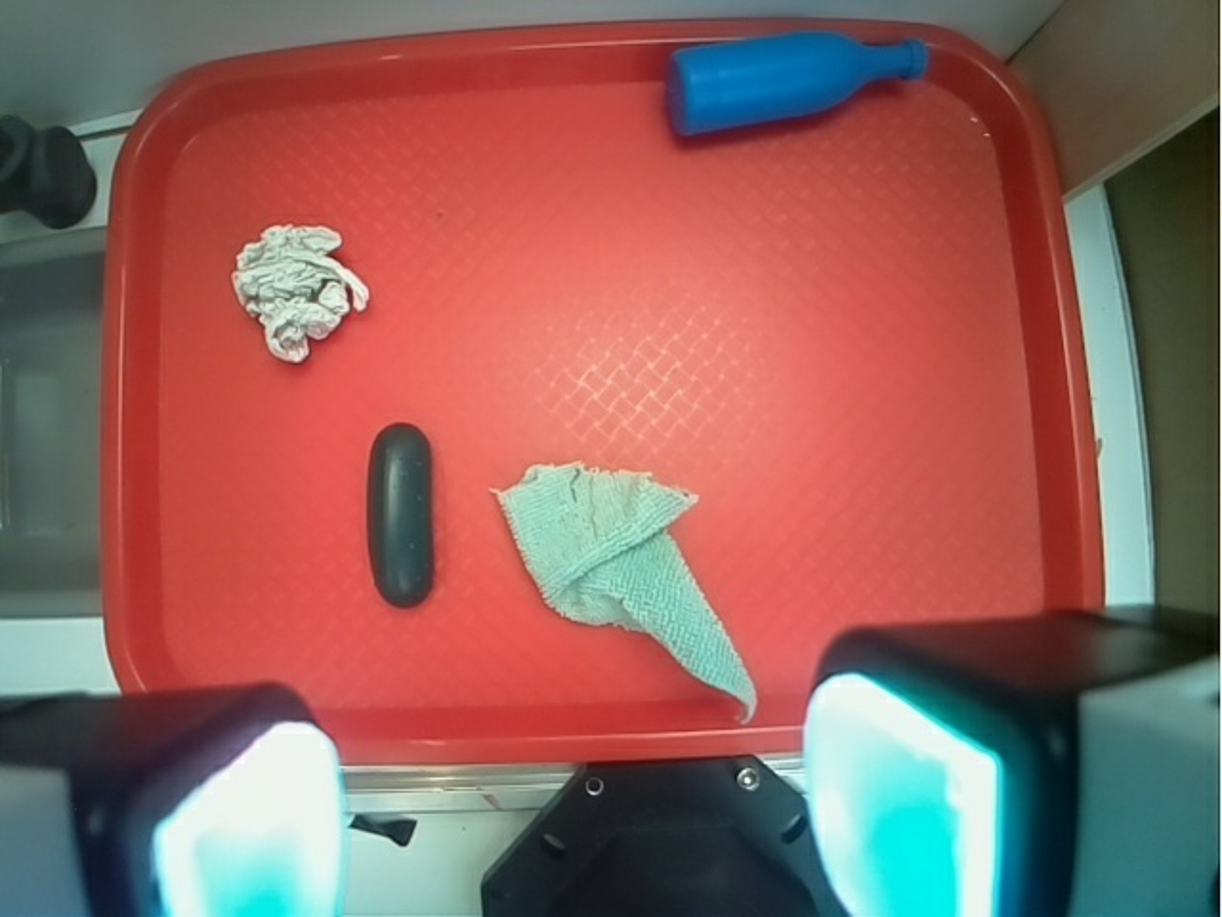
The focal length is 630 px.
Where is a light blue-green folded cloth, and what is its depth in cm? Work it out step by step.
Position in the image: (621, 562)
Opposite edges: (614, 625), (687, 493)
Size in pixels = √((687 - 614)² + (625 - 493)²) = 151 px
Real size ≈ 6.7 cm
Depth = focal length · real size / size in pixels = 630 · 6.7 / 151 = 28.0 cm
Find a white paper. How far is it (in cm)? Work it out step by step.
Position in the image: (296, 291)
Opposite edges: (265, 229), (329, 334)
Size in pixels = √((329 - 265)² + (334 - 229)²) = 123 px
Real size ≈ 5.8 cm
Depth = focal length · real size / size in pixels = 630 · 5.8 / 123 = 29.7 cm
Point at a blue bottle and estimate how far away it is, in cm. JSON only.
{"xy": [783, 81], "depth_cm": 27.5}
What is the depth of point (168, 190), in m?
0.30
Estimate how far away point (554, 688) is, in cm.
28.7
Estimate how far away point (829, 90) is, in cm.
27.9
